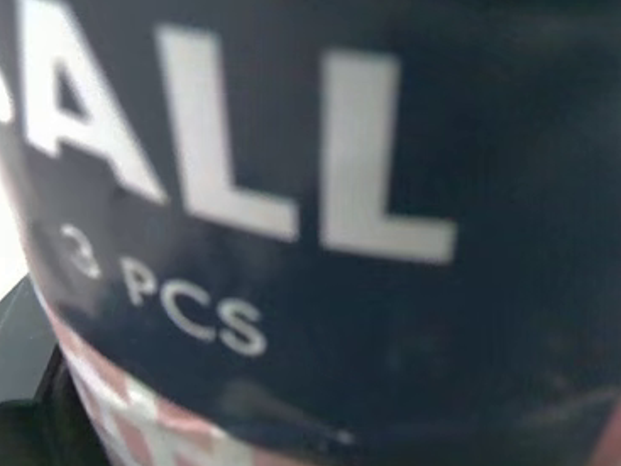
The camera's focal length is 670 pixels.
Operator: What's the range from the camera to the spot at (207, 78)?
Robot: 4.6 centimeters.
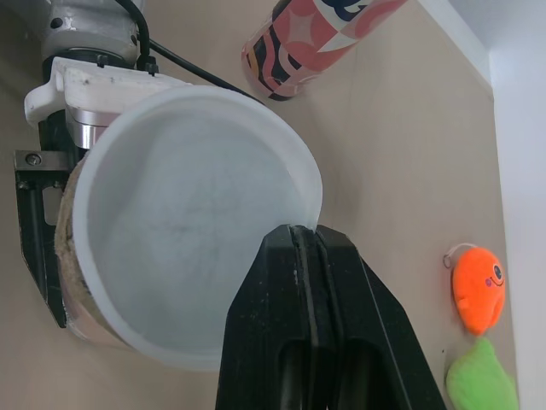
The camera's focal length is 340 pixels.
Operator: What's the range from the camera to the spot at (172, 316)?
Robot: 8.9 centimeters.
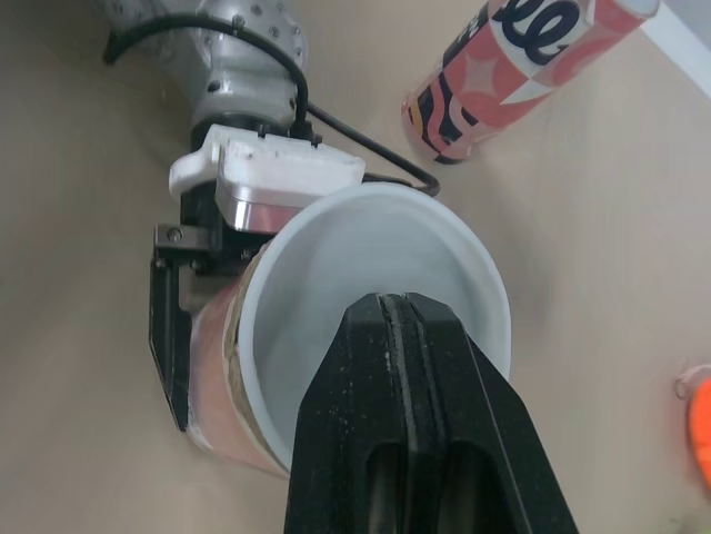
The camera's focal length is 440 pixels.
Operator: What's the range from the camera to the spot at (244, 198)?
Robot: 13.7 centimeters.
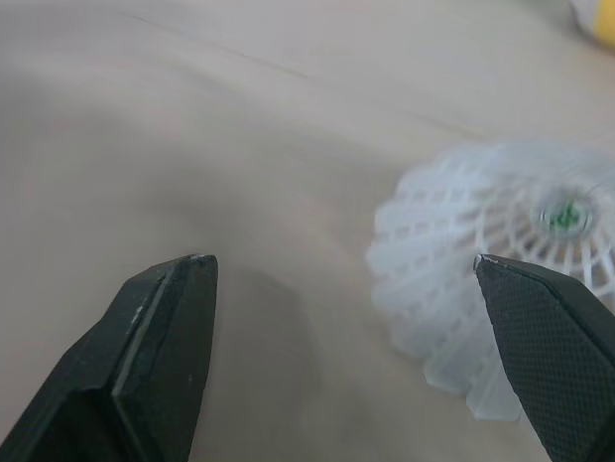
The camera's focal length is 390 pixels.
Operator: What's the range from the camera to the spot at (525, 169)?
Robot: 13.9 centimeters.
